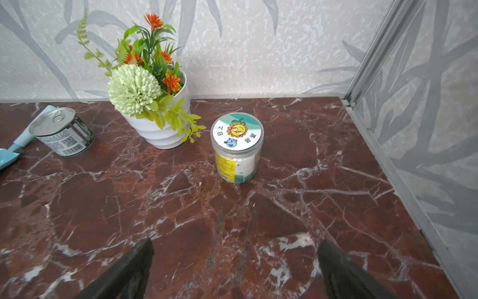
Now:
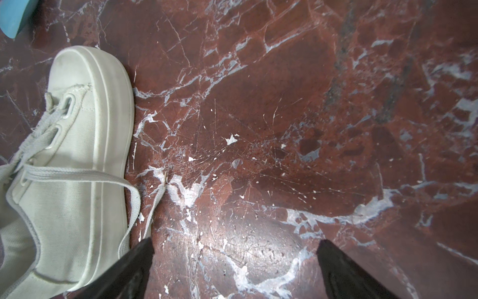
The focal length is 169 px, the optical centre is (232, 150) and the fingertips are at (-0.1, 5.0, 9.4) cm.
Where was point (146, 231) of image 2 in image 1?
out of view
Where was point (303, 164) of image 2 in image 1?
out of view
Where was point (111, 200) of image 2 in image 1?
out of view
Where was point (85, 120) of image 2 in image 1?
out of view
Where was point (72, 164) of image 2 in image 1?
out of view
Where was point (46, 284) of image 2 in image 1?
out of view
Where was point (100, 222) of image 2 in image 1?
out of view
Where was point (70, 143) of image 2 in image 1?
out of view
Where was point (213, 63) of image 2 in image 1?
[138, 231]
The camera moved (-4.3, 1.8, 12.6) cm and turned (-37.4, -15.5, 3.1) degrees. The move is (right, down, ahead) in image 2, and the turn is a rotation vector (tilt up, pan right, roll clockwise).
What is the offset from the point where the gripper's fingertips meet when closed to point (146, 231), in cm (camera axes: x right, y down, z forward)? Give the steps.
Same point in image 1: out of view, so can't triangulate
Estimated depth ≈ 20.2 cm
Right of the camera ≈ -10.4 cm
Down from the camera ≈ 9.1 cm
Offset = (right, down, depth) − fingertips = (-10.4, 9.1, 20.2) − (-0.1, 5.0, 9.4) = (-10.3, 4.1, 10.8) cm
Between the fingers? no
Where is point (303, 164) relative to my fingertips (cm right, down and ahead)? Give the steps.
Same point in image 1: out of view, so can't triangulate
Estimated depth ≈ 15.5 cm
Right of the camera = (x − centre x) × depth ÷ focal length = (303 − 232) × 15.5 ÷ 169 = 6.5 cm
Down from the camera = (y − centre y) × depth ÷ focal length = (164 − 150) × 15.5 ÷ 169 = 1.3 cm
Offset = (right, down, depth) − fingertips = (6.5, 1.3, 15.5) − (-0.1, 5.0, 9.4) = (6.6, -3.7, 6.1) cm
Between the fingers? no
